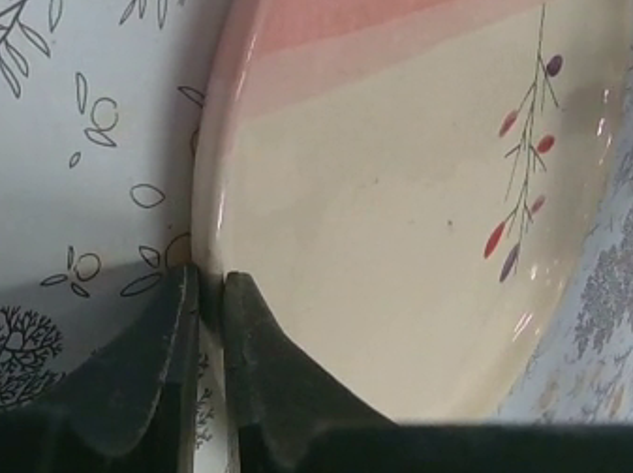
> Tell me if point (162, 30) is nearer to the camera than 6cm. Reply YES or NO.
NO
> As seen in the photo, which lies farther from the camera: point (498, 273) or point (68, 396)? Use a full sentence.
Out of point (498, 273) and point (68, 396), the one further from the camera is point (498, 273).
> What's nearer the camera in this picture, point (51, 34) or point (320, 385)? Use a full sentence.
Of point (320, 385) and point (51, 34), the one nearer the lens is point (320, 385).
